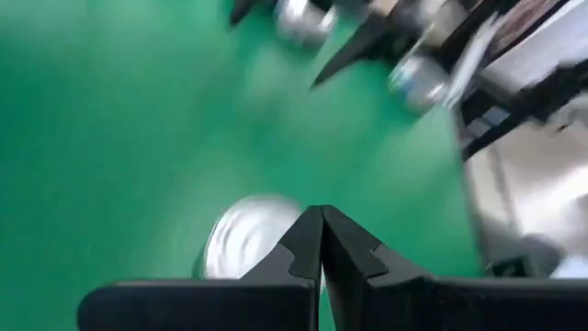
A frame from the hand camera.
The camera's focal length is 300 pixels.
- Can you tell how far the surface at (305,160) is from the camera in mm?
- 297 mm
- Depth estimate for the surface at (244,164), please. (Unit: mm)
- 265 mm
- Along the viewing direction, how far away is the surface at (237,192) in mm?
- 247 mm
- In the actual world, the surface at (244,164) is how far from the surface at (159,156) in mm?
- 70 mm
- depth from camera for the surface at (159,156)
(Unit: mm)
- 235 mm
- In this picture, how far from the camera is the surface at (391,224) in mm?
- 301 mm
